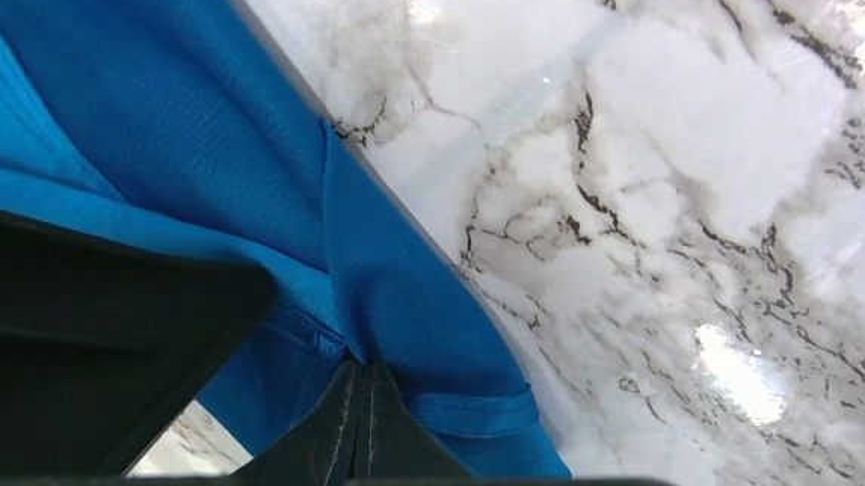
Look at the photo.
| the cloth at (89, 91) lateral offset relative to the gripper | Left: 6.7 cm. |
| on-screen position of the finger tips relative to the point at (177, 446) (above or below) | Above. |
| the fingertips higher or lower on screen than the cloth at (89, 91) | Lower. |
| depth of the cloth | 14.4 cm. |
